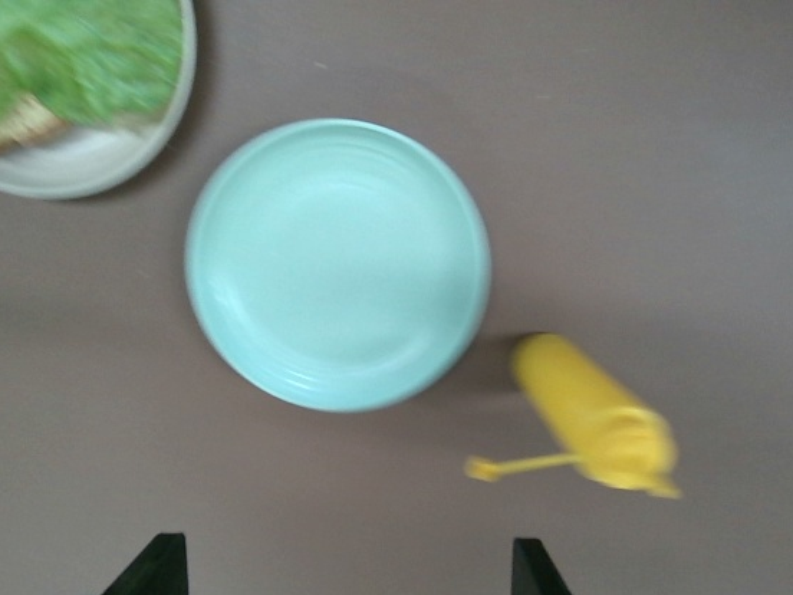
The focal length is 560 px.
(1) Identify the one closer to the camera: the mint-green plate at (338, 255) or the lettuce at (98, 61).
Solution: lettuce
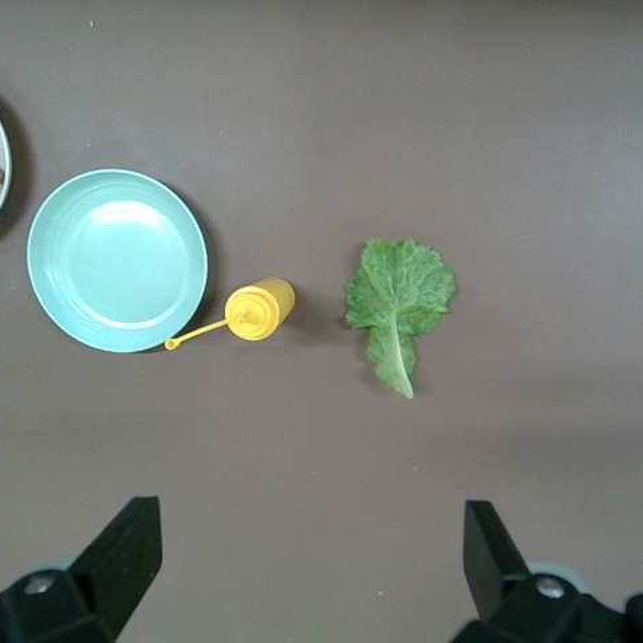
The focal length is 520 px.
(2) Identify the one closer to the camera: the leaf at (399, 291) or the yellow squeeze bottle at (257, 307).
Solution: yellow squeeze bottle
